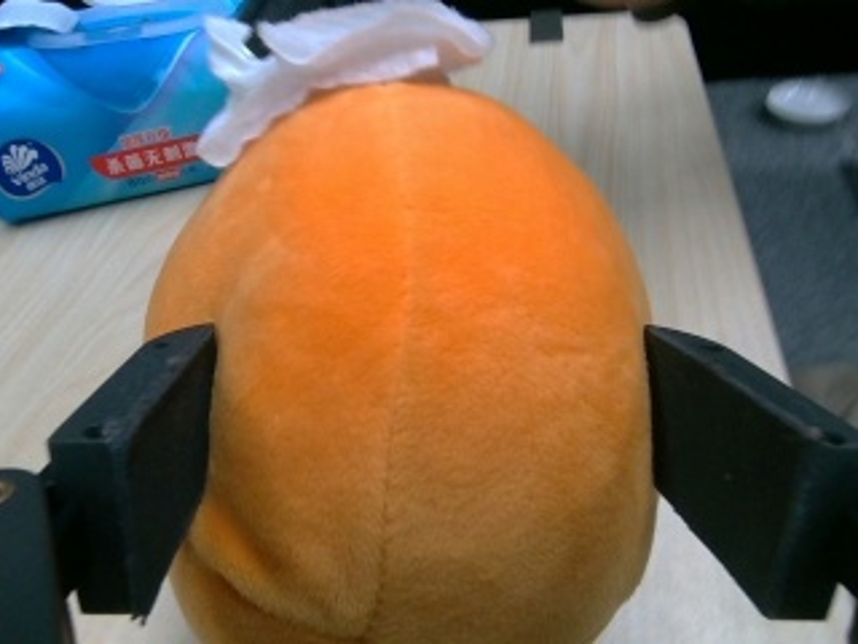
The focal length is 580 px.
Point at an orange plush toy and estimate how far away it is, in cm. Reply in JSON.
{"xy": [400, 261], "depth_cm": 7.6}
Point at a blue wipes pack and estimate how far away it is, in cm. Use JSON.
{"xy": [76, 97], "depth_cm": 27.3}
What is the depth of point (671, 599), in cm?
14.5
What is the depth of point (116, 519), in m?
0.061
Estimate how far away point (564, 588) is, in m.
0.073
